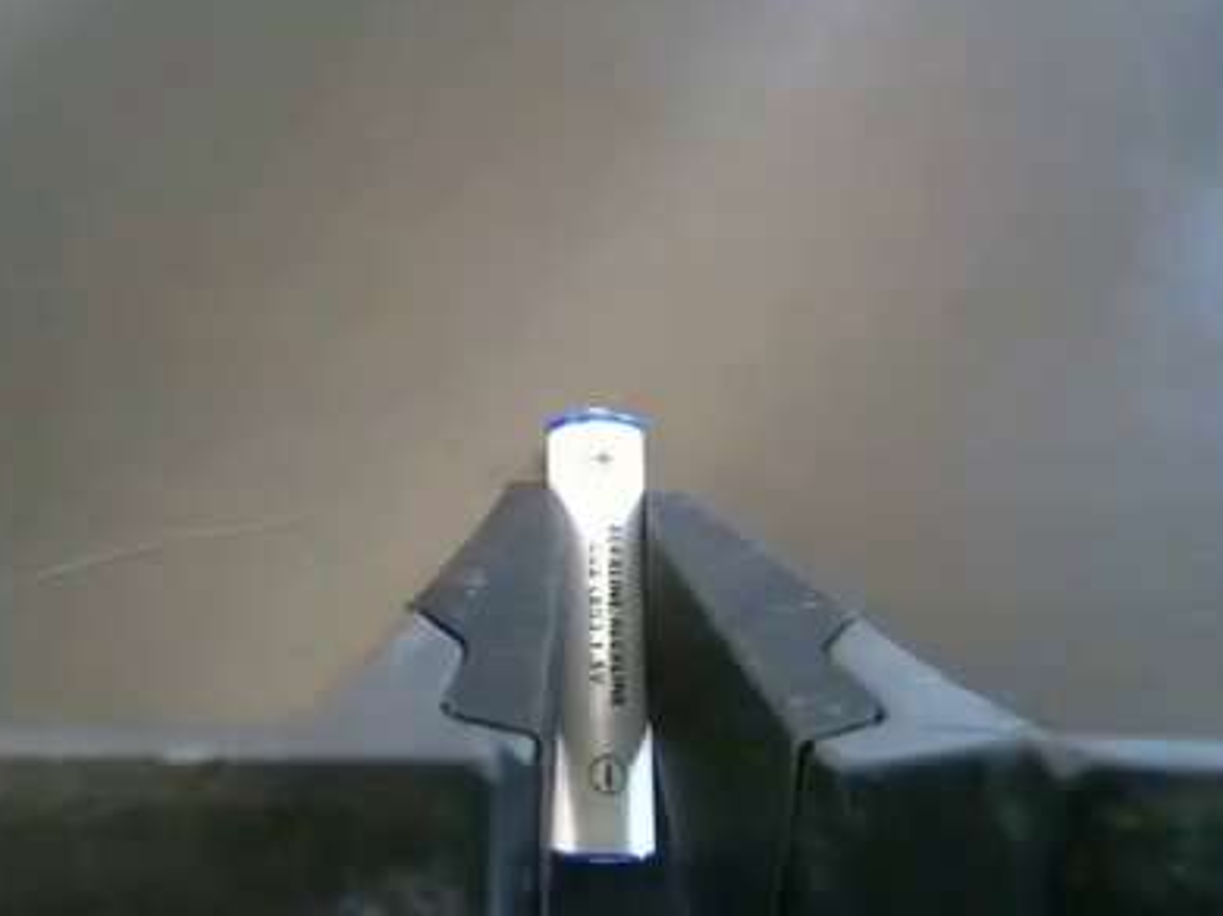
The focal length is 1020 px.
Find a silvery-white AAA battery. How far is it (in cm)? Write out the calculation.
Pixel: (600, 810)
Edges: (598, 409), (602, 857)
Apparent span = √((602 − 598)² + (857 − 409)²) = 448 px
True span ≈ 4.0 cm
Depth = focal length × true span ÷ apparent span = 1020 × 4.0 ÷ 448 = 9.1 cm
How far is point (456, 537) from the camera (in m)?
0.107
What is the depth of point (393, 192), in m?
0.121
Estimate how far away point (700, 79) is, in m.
0.126
